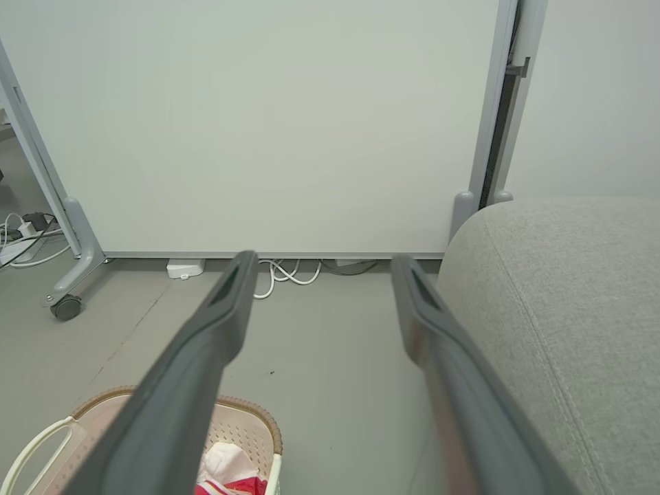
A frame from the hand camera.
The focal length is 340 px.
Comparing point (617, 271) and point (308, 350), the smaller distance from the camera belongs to point (617, 271).
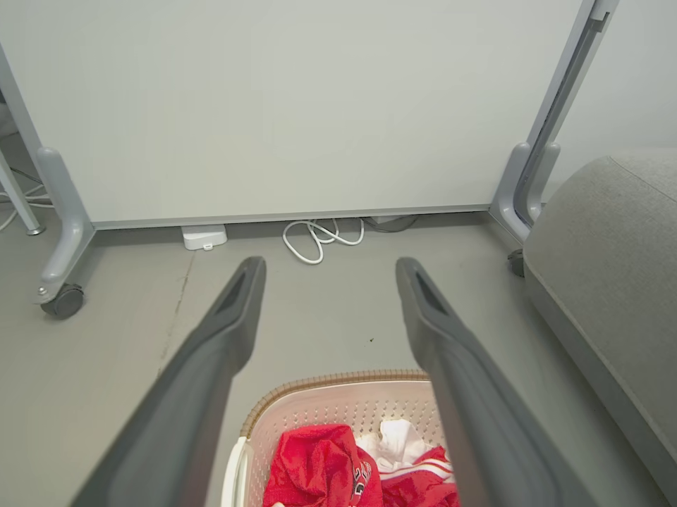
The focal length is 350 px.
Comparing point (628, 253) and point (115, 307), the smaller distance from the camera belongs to point (628, 253).
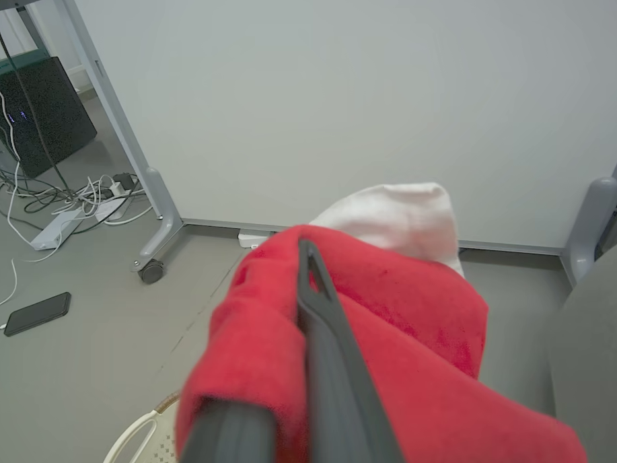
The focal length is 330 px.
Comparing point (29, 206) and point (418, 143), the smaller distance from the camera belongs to point (418, 143).
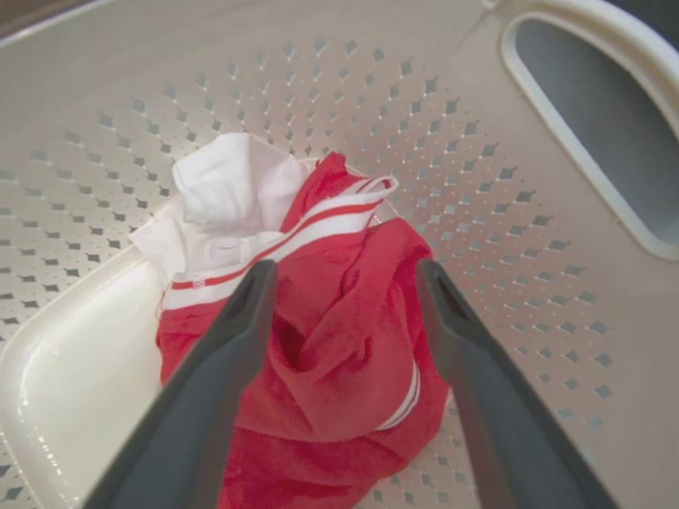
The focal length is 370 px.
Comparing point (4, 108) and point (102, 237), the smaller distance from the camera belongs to point (4, 108).
